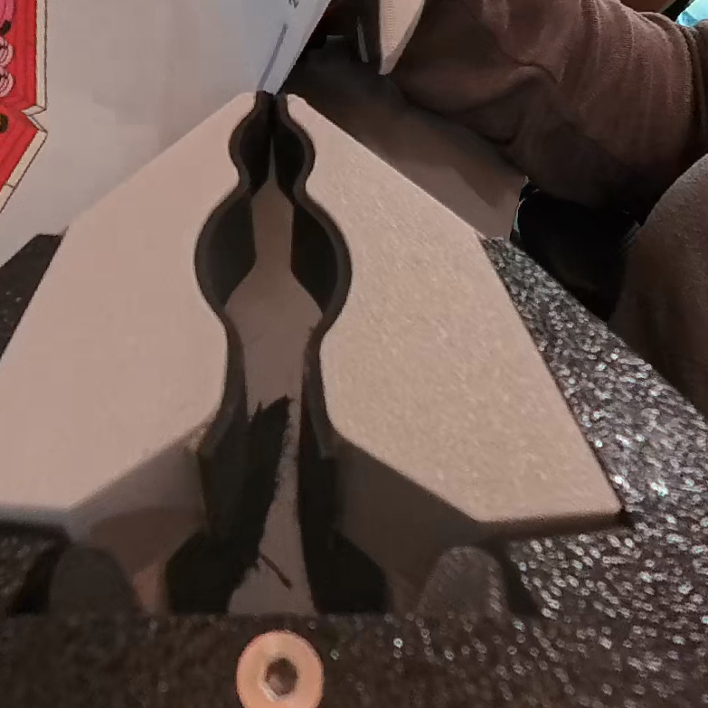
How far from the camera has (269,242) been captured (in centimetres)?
21.7

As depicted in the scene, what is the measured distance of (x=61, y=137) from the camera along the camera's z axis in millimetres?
110

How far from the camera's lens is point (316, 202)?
9.9 centimetres

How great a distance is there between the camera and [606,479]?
75 millimetres
